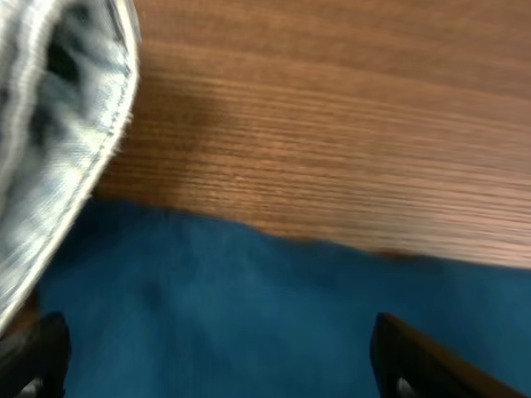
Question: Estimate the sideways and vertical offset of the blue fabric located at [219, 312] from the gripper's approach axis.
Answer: left 0.1cm and down 3.9cm

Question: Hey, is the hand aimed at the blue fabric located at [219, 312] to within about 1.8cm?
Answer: no

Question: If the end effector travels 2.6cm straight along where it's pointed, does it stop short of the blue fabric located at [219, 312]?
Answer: yes

